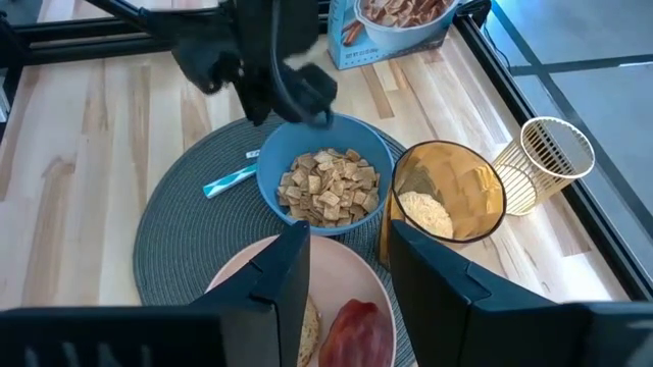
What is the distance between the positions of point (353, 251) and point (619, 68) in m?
2.21

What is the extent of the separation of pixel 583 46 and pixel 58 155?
2.43m

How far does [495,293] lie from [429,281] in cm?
1.6

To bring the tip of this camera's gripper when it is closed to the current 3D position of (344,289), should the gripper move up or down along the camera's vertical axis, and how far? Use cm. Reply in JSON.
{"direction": "down", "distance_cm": 9.6}

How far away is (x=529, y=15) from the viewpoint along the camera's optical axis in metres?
1.98

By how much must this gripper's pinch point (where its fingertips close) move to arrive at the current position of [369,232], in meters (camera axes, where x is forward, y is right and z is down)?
(0.296, 0.046, 0.042)

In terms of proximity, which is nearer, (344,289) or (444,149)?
(444,149)

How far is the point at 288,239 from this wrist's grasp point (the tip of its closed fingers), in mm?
28

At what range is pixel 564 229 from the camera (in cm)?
43.7

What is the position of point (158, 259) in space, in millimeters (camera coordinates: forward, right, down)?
(378, -189, 87)

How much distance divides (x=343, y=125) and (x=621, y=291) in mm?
395

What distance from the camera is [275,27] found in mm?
237

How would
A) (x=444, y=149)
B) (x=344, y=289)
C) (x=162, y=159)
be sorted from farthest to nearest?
1. (x=162, y=159)
2. (x=344, y=289)
3. (x=444, y=149)

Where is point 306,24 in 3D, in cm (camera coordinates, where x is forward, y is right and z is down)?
(24.3, -1.2, -11.7)

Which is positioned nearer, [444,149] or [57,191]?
[444,149]

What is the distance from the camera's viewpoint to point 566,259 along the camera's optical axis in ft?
1.36

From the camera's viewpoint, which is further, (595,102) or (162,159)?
(595,102)

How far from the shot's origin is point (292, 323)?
7.4 cm

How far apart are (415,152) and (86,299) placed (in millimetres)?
378

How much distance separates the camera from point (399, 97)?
20.57 inches

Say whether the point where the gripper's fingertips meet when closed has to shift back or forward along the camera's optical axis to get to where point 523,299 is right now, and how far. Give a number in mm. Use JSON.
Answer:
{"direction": "back", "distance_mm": 49}

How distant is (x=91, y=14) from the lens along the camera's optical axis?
580 mm

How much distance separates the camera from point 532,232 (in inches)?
17.01

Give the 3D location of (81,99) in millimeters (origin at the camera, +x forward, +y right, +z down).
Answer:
(488, -360, -125)

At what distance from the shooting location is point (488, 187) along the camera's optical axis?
10.86 inches

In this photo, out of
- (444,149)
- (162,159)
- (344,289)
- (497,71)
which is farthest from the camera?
(497,71)

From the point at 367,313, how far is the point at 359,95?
331 millimetres
